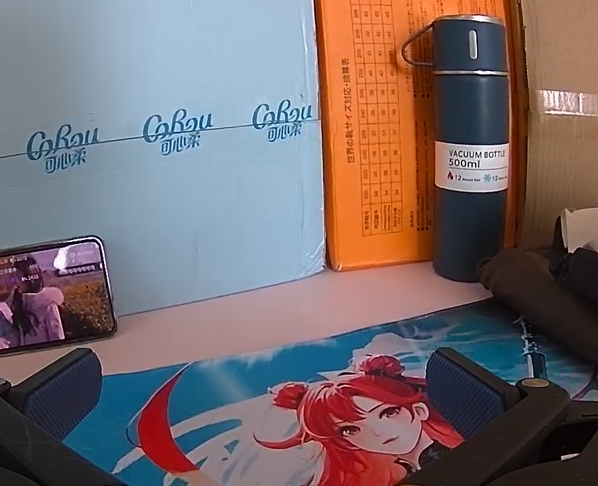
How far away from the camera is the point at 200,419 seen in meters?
0.252

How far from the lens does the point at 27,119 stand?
0.313 m

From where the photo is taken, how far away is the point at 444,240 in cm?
42.9

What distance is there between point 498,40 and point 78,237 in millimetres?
362

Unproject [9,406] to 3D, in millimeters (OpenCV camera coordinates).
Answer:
(-52, 30, 78)

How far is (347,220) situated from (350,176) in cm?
3.9

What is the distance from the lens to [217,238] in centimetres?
40.2

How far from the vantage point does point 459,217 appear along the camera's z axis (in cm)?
41.1

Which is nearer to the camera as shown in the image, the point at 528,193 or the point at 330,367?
the point at 330,367

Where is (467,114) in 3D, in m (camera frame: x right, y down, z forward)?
(0.137, -0.103, 0.384)

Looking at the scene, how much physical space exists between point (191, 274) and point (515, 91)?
1.152ft

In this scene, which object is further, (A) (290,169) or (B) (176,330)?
(A) (290,169)

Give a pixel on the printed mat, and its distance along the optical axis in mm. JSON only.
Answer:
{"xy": [278, 391], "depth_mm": 277}

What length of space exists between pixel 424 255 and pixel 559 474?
42.7 centimetres

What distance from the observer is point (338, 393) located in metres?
0.271

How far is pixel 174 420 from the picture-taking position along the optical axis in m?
0.249

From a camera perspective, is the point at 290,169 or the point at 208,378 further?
the point at 290,169

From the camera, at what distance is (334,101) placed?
16.66 inches
